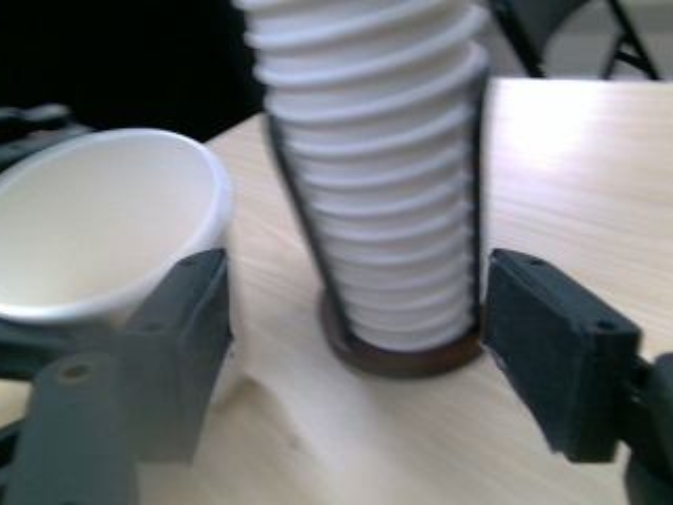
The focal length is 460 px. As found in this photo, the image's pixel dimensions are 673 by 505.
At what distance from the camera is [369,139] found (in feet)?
0.544

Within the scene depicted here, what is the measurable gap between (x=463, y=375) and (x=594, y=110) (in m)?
0.308

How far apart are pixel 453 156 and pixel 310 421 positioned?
0.457ft

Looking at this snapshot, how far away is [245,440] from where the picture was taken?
22.0cm

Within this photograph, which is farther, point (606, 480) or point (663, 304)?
point (663, 304)

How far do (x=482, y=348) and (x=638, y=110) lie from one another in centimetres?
29.7

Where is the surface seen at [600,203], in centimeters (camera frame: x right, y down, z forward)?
(17.2, -3.2, 30.4)

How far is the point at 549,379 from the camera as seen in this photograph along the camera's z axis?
83 mm

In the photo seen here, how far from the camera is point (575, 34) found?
144.2cm

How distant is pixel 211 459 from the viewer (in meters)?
0.216

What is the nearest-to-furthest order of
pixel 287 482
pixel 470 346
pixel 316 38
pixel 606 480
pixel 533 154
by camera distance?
pixel 316 38 → pixel 606 480 → pixel 287 482 → pixel 470 346 → pixel 533 154

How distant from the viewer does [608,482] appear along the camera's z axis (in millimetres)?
173

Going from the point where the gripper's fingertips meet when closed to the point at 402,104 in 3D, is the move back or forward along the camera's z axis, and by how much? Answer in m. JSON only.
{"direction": "forward", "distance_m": 0.044}

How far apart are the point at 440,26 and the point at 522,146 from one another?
0.874ft

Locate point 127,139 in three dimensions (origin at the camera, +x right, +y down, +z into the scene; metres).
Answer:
(-0.087, -0.047, 0.186)

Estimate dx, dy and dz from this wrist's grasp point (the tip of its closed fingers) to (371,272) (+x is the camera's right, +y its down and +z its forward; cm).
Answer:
(1.1, 0.2, 9.1)

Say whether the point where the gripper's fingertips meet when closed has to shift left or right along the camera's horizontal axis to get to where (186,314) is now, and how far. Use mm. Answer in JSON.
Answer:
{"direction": "left", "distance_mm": 31}

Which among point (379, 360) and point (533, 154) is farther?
point (533, 154)

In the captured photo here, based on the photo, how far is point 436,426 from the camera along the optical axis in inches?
8.08

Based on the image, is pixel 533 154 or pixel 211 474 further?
pixel 533 154

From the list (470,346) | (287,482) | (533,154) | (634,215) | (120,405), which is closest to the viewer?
(120,405)

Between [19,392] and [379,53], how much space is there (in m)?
0.299

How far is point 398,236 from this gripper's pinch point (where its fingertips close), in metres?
0.078

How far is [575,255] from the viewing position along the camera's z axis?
0.271 meters

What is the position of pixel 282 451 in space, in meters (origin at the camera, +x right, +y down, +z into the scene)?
(-0.025, 0.092, 0.211)

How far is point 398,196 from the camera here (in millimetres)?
178

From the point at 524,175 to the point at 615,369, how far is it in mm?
304
